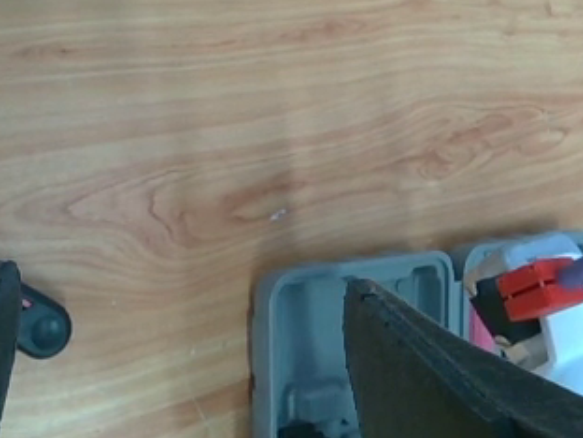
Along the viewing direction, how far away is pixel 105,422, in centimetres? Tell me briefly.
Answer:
33.0 cm.
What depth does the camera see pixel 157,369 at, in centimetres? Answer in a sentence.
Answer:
I'd estimate 34.3 cm.
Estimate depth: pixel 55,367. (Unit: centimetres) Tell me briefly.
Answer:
31.2 cm from the camera.
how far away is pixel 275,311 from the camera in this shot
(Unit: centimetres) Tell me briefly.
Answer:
Depth: 36.9 cm.
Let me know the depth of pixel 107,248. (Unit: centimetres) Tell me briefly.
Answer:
Roughly 32.2 cm.
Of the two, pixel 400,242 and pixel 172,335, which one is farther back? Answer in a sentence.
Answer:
My answer is pixel 400,242.
